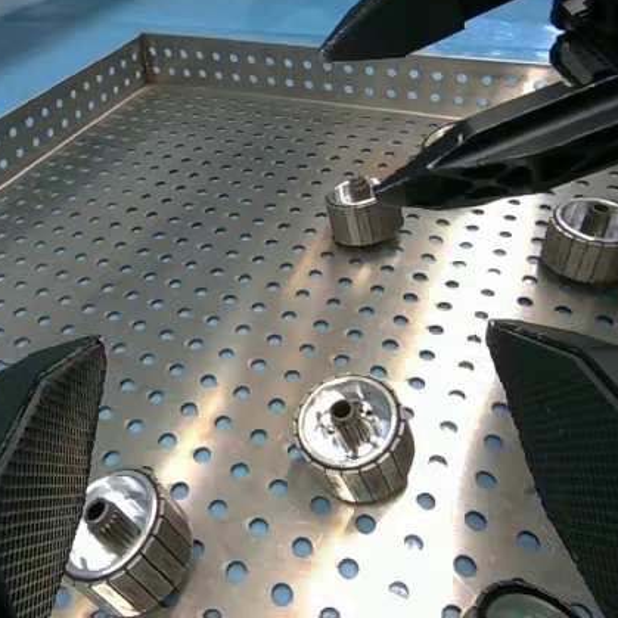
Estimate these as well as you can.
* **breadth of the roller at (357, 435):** 3.3 cm
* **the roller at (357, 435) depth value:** 17.7 cm
